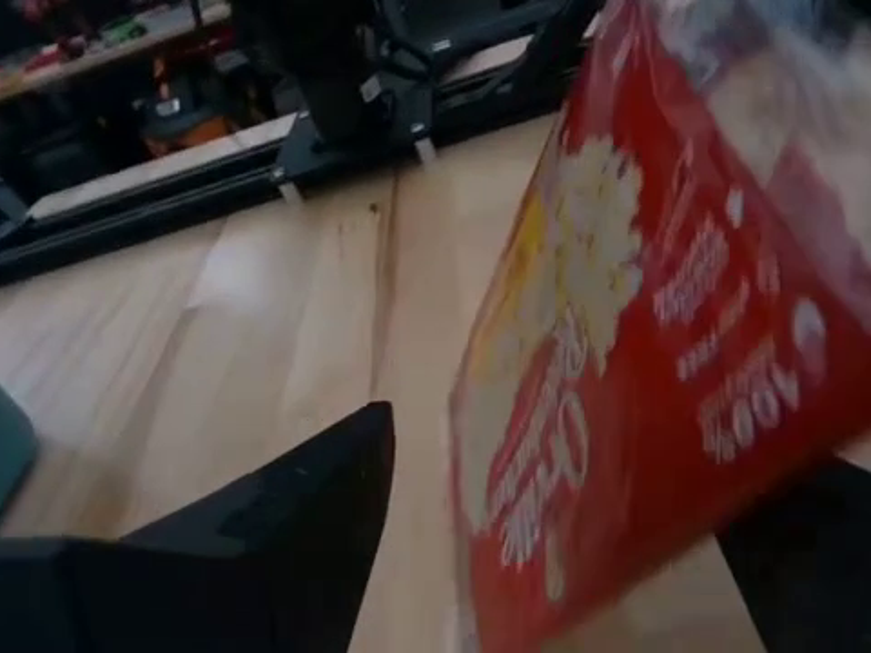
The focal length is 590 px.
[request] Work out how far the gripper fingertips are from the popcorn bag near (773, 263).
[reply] The separation between the fingertips and the popcorn bag near (773, 263) measures 2.1 in.
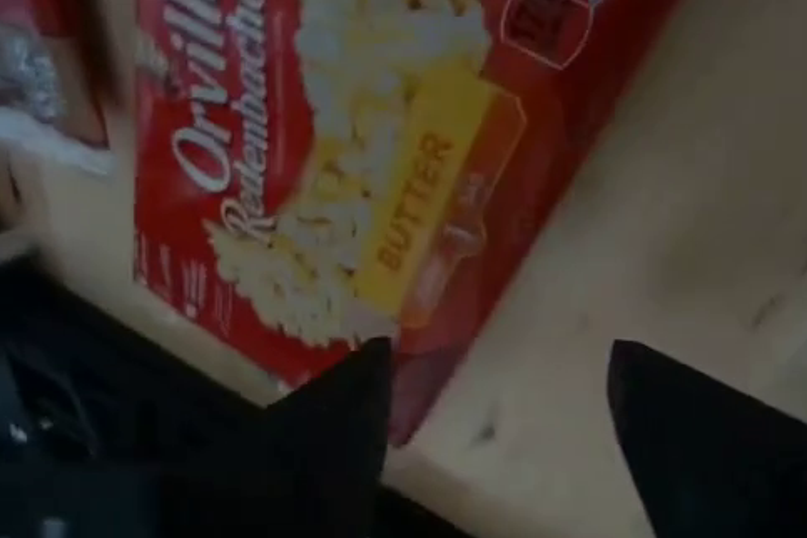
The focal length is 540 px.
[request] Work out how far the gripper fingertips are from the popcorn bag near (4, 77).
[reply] The separation between the fingertips and the popcorn bag near (4, 77) measures 6.9 in.
